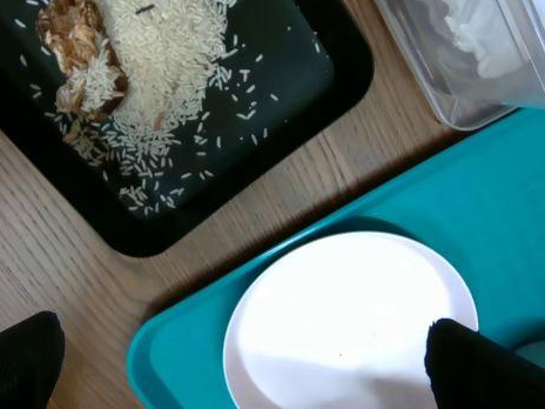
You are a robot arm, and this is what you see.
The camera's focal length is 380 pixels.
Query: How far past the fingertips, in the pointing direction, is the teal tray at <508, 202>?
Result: about 17.7cm
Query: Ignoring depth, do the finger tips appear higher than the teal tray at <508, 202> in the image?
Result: no
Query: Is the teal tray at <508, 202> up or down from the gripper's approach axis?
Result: down
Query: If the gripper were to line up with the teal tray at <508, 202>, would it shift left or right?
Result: right
